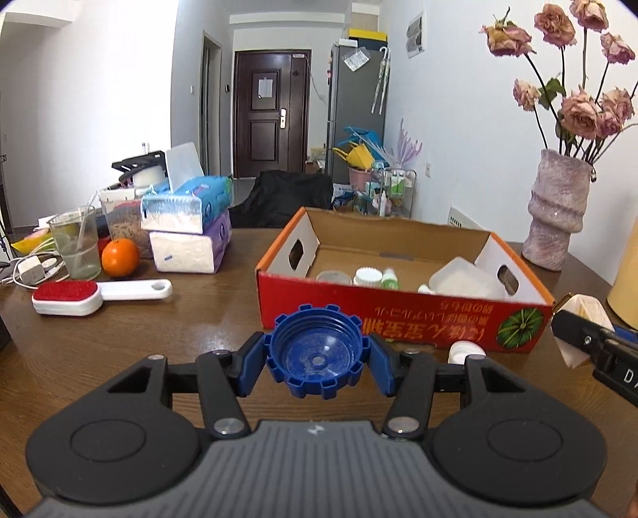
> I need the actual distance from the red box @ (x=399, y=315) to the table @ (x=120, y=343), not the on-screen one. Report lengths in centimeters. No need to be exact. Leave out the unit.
30
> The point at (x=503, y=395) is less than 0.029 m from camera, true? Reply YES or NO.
NO
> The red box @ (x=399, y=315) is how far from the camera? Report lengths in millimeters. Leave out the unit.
283
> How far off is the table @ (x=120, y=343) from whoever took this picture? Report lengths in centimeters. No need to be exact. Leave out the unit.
27
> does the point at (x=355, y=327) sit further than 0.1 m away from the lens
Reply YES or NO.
YES
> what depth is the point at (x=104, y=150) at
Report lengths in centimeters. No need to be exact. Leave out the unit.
220
